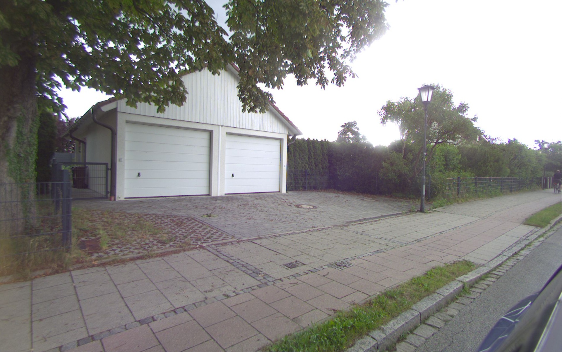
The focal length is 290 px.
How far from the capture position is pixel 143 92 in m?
5.52

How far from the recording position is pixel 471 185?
14251 mm

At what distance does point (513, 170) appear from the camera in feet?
69.1

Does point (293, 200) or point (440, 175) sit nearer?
point (293, 200)

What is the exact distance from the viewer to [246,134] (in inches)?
453

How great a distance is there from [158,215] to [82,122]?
289 inches

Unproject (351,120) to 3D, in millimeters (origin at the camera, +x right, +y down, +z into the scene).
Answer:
(13968, -9515, 54991)

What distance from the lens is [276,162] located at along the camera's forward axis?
1257 cm

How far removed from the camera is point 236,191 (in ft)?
37.0

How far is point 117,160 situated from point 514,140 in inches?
937

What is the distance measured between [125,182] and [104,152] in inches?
72.5

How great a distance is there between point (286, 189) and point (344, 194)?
2851 mm

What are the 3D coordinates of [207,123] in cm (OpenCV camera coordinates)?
(-244, -166, 1023)

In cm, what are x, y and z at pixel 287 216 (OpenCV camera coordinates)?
(28, 111, 758)

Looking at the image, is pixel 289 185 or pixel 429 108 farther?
pixel 289 185

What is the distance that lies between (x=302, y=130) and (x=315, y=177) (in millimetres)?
3950

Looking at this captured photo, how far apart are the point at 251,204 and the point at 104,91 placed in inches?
203

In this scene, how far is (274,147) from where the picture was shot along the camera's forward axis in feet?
41.0

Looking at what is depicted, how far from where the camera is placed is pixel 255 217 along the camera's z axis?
285 inches

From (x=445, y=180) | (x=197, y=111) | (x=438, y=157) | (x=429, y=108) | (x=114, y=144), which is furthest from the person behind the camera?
(x=438, y=157)

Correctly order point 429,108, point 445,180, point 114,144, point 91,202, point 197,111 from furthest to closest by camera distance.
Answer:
point 445,180
point 429,108
point 197,111
point 114,144
point 91,202

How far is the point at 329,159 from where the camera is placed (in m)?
17.1
